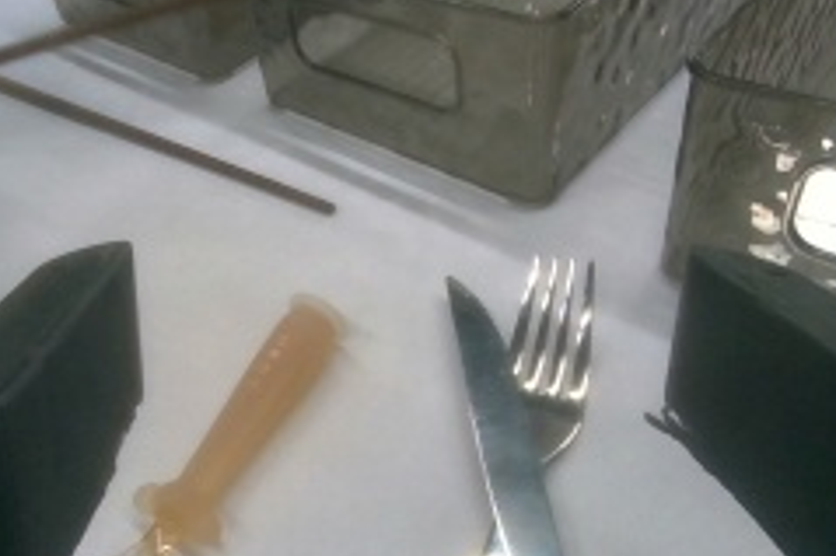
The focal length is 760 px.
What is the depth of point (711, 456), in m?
0.092
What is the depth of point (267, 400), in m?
0.223
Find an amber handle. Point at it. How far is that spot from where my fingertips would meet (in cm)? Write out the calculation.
Where the fingertips would meet: pixel (394, 279), depth: about 11.2 cm
Amber handle: pixel (183, 505), depth: about 20.3 cm
Ahead = object depth - fingertip depth = 20.3 - 11.2 = 9.1 cm
Right of the fingertips: about -4.9 cm
Down from the fingertips: about 6.6 cm
Total distance = sqrt(ahead^2 + right^2 + down^2) = sqrt(9.1^2 + (-4.9)^2 + 6.6^2) = 12.3 cm
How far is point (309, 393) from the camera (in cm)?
23.4
